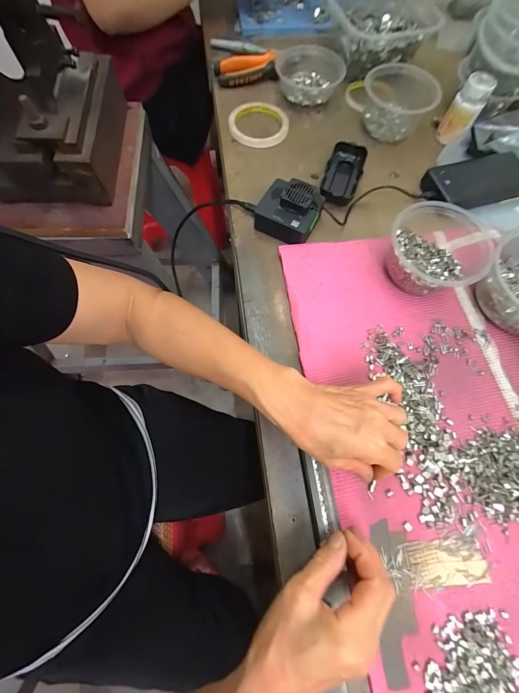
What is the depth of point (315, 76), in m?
0.497
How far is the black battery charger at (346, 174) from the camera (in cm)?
44.9
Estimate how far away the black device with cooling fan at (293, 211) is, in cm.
41.1
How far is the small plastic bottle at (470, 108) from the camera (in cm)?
46.8
